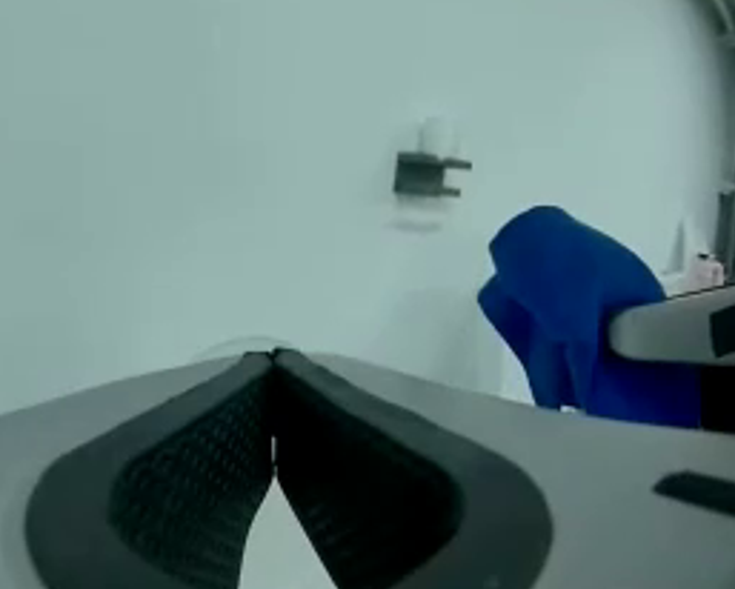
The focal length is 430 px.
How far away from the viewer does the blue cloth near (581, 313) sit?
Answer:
Around 8.5 inches.
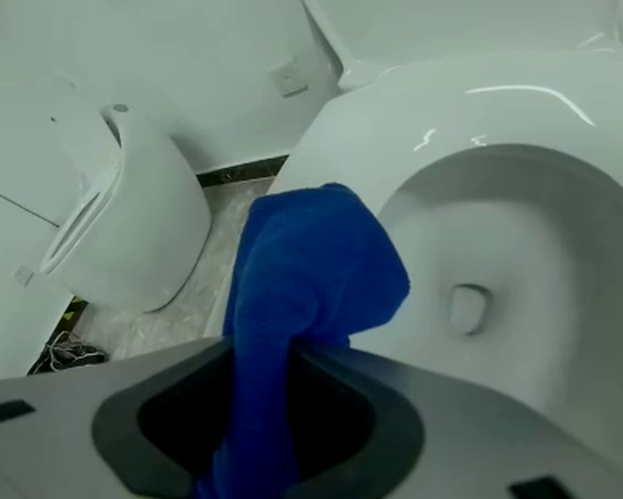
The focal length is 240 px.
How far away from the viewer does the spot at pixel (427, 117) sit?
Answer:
Around 7.1 inches.
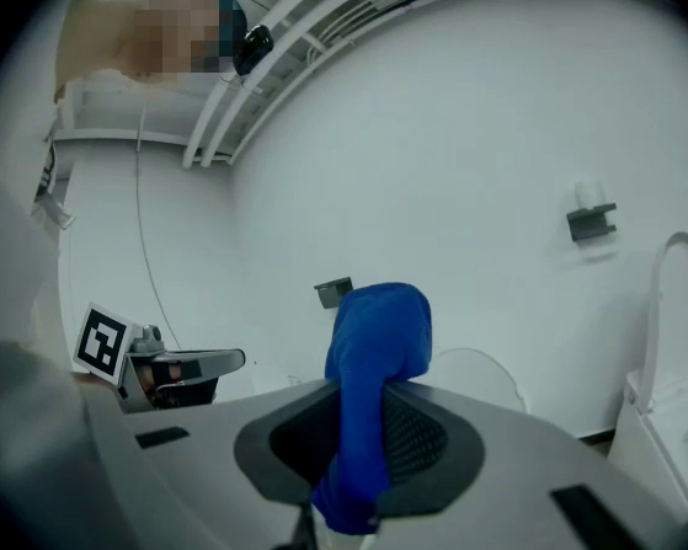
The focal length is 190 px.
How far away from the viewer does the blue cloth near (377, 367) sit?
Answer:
Around 3.6 inches.
